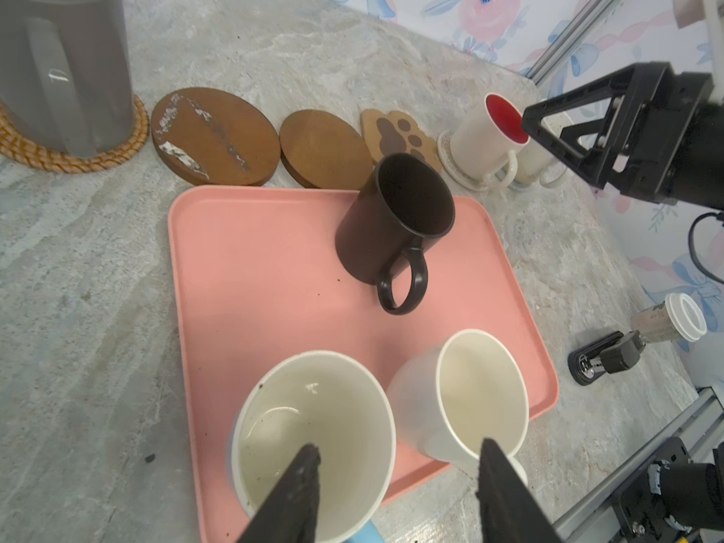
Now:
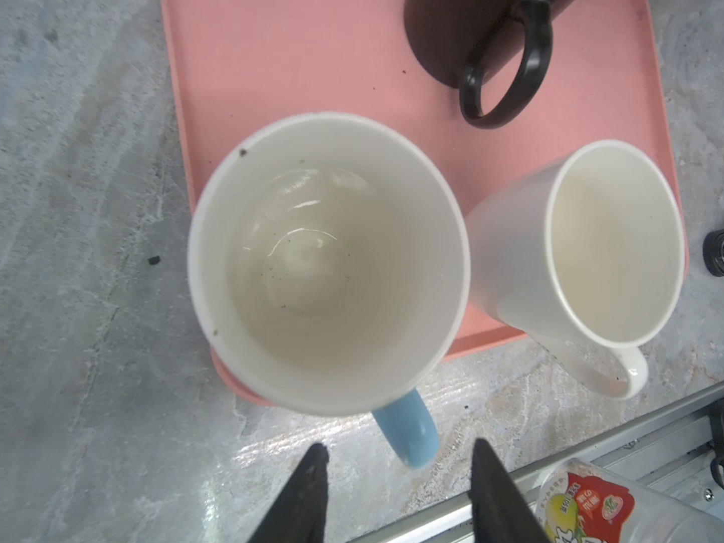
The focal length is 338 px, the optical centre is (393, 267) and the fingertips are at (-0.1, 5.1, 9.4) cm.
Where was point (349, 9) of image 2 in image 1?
[299, 245]
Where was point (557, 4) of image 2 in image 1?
[426, 248]
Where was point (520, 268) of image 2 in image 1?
[432, 417]
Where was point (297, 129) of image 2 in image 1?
[290, 366]
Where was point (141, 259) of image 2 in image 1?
[139, 460]
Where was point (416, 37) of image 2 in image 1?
[344, 258]
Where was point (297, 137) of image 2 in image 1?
[288, 368]
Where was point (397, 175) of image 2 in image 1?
[346, 377]
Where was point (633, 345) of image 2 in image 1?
[508, 459]
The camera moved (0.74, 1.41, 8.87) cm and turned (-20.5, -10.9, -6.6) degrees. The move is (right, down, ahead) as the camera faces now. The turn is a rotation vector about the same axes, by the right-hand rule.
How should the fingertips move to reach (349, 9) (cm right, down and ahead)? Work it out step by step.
In image 1: (299, 245)
Lens distortion: small, but non-square pixels can throw off triangulation
Depth ≈ 21.4 cm
Right of the camera ≈ -2.8 cm
Down from the camera ≈ -15.4 cm
From the fingertips = (right, down, depth) - fingertips = (-2.8, -15.4, 21.4) - (-0.1, 5.1, 9.4) = (-2.7, -20.5, 12.0) cm
Is that point where the fingertips would close? no
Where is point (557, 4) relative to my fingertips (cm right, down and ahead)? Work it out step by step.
In image 1: (426, 248)
Lens distortion: small, but non-square pixels can throw off triangulation
Depth ≈ 16.8 cm
Right of the camera ≈ 8.2 cm
Down from the camera ≈ -12.3 cm
From the fingertips = (right, down, depth) - fingertips = (8.2, -12.3, 16.8) - (-0.1, 5.1, 9.4) = (8.3, -17.4, 7.4) cm
Is that point where the fingertips would close? no
